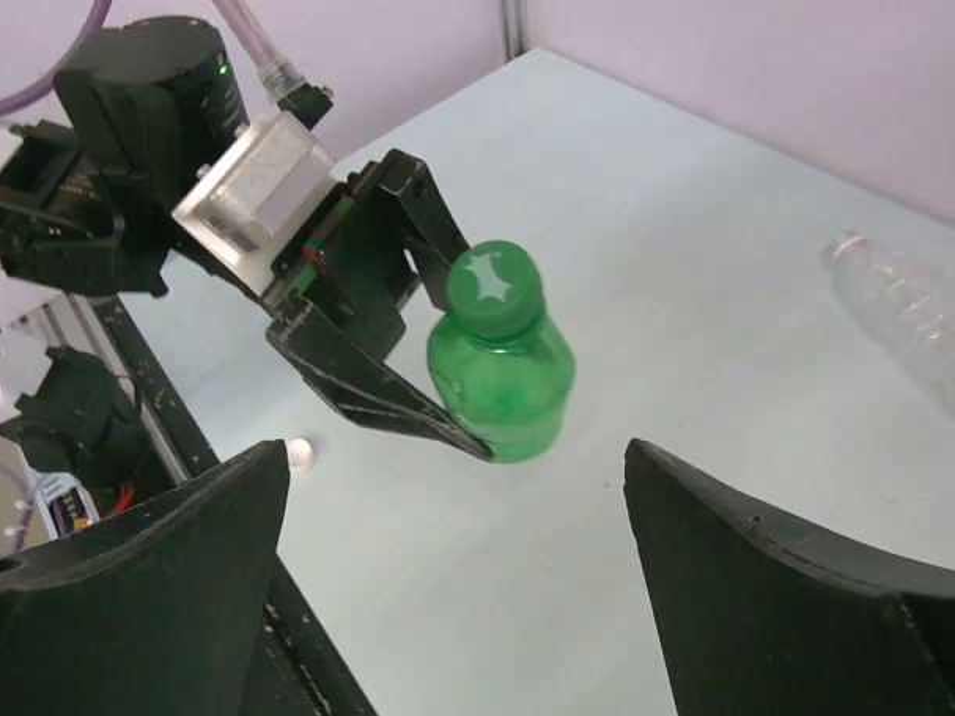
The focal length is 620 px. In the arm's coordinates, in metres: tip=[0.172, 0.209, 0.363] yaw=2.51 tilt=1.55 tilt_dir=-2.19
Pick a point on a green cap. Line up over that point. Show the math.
Green cap: at (494, 284)
Where the gripper would land: (539, 710)
Error right in the image ≈ 0.010 m (measured parallel to the ground, though from here the point appears left of the landing spot)
Error up in the image ≈ 0.062 m
Image right, in the arm's axes = (cos(yaw), sin(yaw)) = (cos(2.51), sin(2.51)) = (-0.807, 0.590)
Image up, in the arm's axes = (-sin(yaw), cos(yaw)) = (-0.590, -0.807)
Move = error right · image right + error up · image up = 0.010 · (-0.807, 0.590) + 0.062 · (-0.590, -0.807) = (-0.045, -0.044) m
New position = tip + move = (0.172, 0.209) + (-0.045, -0.044) = (0.127, 0.165) m
Distance to move = √((-0.045)² + (-0.044)²) = 0.063 m
Already lined up (within 0.02 m)? 0.063 ≥ 0.02, so no
